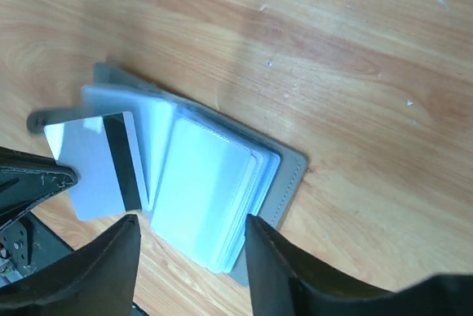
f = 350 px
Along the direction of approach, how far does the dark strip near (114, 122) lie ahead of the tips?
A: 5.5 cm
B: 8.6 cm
B
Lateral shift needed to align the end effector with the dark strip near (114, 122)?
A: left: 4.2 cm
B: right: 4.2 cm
A
